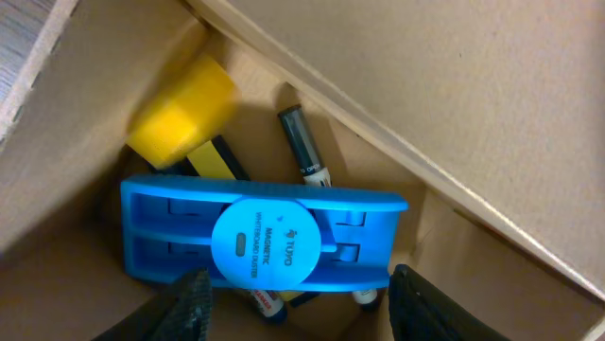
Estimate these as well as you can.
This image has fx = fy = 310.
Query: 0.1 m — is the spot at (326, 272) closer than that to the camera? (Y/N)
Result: N.
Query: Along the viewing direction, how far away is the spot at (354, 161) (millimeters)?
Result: About 187 mm.
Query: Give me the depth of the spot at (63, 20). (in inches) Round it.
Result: About 3 in.
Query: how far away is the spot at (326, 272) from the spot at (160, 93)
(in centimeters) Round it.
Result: About 13 cm.
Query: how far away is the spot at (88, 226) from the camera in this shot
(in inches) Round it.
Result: About 7 in.
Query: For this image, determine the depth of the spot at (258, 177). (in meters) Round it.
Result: About 0.18 m.
